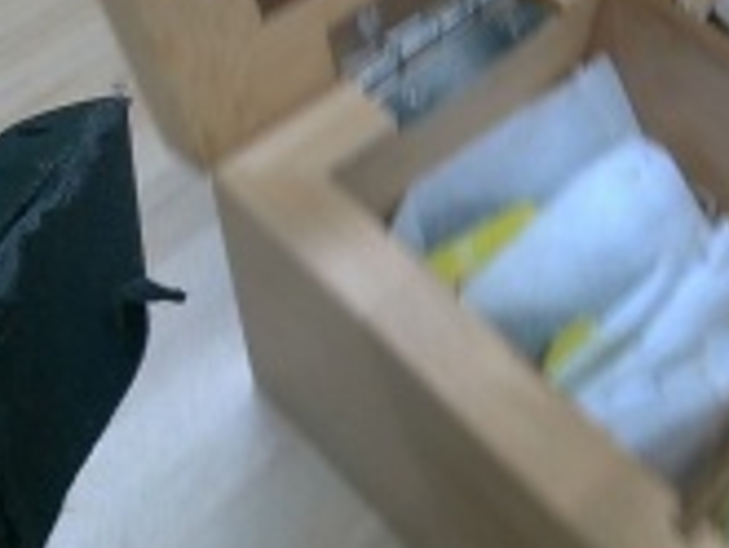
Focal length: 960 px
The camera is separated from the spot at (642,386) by 133 mm.
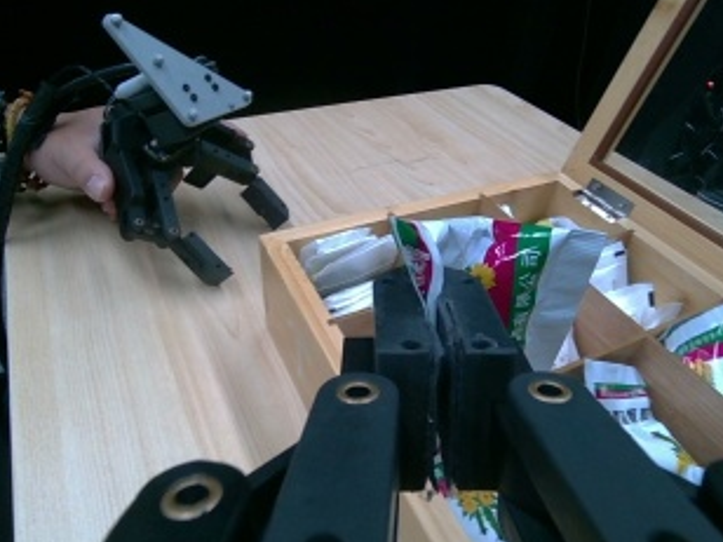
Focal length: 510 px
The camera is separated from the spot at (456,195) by 338 mm.
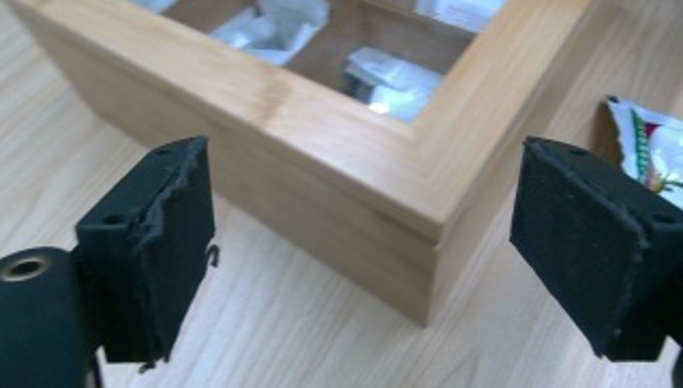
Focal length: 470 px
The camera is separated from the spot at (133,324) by 76 mm.
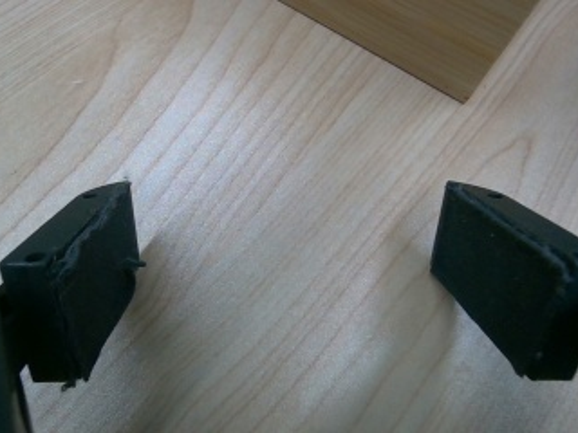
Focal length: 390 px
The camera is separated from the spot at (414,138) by 121 mm.
